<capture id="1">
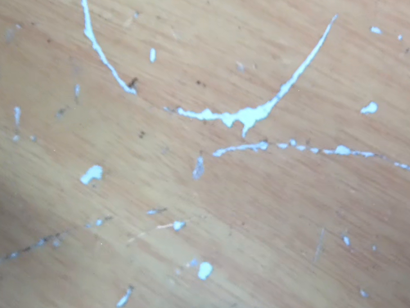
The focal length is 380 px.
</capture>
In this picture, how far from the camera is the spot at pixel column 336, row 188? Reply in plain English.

Close to 104 mm.

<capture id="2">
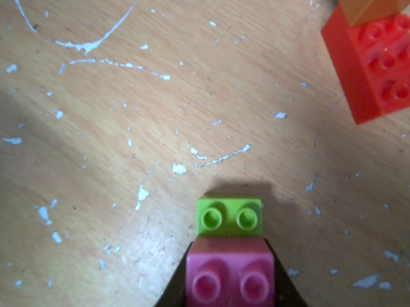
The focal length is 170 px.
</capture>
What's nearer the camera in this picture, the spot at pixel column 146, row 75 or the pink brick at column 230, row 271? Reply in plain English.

The pink brick at column 230, row 271, it seems.

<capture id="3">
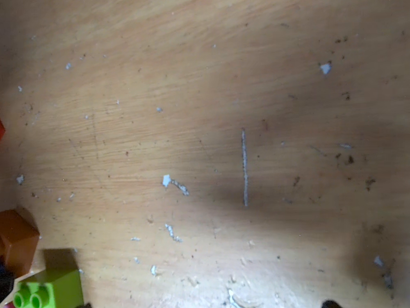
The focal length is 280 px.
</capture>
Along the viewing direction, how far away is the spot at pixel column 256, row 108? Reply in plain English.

Somewhere near 123 mm.

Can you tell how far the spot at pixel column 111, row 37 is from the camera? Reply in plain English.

Looks like 153 mm.

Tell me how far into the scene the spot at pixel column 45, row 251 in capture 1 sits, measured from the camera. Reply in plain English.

Roughly 120 mm.

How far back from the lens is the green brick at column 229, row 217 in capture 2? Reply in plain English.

Roughly 82 mm.

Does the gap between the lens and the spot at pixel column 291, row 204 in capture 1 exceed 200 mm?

no

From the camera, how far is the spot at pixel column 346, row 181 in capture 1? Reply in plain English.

Roughly 104 mm.

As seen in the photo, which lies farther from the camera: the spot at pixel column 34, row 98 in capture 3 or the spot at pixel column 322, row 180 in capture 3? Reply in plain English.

The spot at pixel column 34, row 98 in capture 3 lies farther out.

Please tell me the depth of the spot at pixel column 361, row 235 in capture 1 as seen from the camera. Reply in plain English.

I'd estimate 98 mm.

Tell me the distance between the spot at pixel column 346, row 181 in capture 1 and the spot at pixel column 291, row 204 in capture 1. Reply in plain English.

About 17 mm.

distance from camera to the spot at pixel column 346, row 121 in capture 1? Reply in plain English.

110 mm, roughly.

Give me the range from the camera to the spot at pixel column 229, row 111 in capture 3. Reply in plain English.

Close to 128 mm.

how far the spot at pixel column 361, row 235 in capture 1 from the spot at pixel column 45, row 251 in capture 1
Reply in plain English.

92 mm or so.

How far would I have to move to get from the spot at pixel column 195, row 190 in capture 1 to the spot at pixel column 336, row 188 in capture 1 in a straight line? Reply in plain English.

~42 mm

